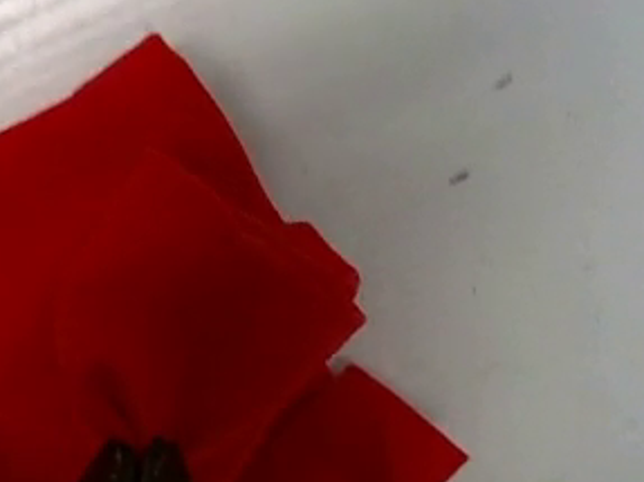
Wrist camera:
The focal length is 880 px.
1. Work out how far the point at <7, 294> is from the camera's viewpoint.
18.5 cm
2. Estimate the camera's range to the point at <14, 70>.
18.1 cm
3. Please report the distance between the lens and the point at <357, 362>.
21.2 cm
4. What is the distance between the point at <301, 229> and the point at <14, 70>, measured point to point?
7.0 cm
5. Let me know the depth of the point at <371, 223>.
20.6 cm
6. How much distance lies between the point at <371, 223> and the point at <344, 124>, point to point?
2.3 cm
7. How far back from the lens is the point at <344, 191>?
20.3 cm
